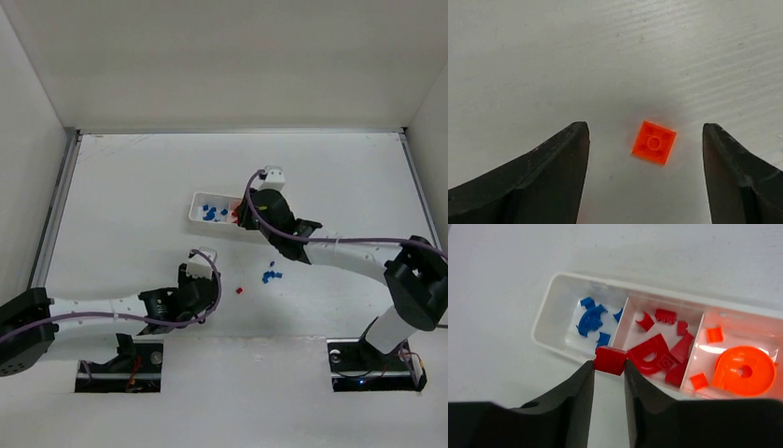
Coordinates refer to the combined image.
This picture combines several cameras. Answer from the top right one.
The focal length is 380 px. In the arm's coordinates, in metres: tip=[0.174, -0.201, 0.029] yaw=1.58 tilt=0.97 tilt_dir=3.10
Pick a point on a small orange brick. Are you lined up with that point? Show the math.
Small orange brick: at (654, 142)
Where the gripper would land if it went straight down: (649, 130)
Gap right in the image ≈ 0.002 m
Gap up in the image ≈ -0.006 m
Image right, in the arm's axes = (cos(yaw), sin(yaw)) = (cos(1.58), sin(1.58)) = (-0.009, 1.000)
Image up, in the arm's axes = (-sin(yaw), cos(yaw)) = (-1.000, -0.009)
Move = gap right × image right + gap up × image up = 0.002 × (-0.009, 1.000) + (-0.006) × (-1.000, -0.009) = (0.006, 0.002) m
New position = tip + move = (0.174, -0.201) + (0.006, 0.002) = (0.180, -0.199) m
Length of the move = √(0.006² + 0.002²) = 0.006 m
Lined up (within 0.02 m)? 0.006 < 0.02, so yes
